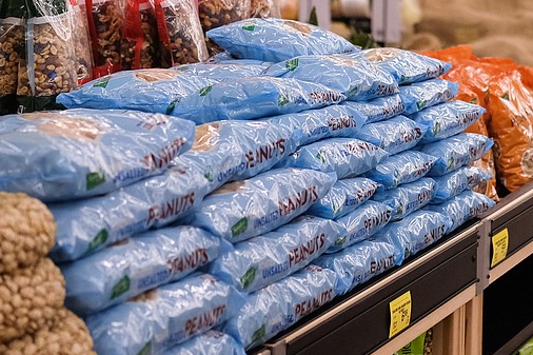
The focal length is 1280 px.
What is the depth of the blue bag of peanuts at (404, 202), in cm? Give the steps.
Edges: (372, 199), (434, 179)
True span ≈ 10.5 cm
Apparent span = √((434 - 372)² + (199 - 179)²) = 65 px
Distance = focal length · true span / apparent span = 1280 · 10.5 / 65 = 206.8 cm
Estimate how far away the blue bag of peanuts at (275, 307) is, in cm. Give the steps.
Edges: (231, 335), (332, 271)
True span ≈ 15.7 cm
Apparent span = √((332 - 231)² + (335 - 271)²) = 120 px
Distance = focal length · true span / apparent span = 1280 · 15.7 / 120 = 167.5 cm
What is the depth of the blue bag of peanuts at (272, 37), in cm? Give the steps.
Edges: (207, 37), (344, 38)
True span ≈ 23.4 cm
Apparent span = √((344 - 207)² + (38 - 37)²) = 137 px
Distance = focal length · true span / apparent span = 1280 · 23.4 / 137 = 218.6 cm
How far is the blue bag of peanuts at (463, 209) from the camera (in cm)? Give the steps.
Edges: (444, 231), (495, 202)
True span ≈ 10.4 cm
Apparent span = √((495 - 444)² + (231 - 202)²) = 59 px
Distance = focal length · true span / apparent span = 1280 · 10.4 / 59 = 225.6 cm
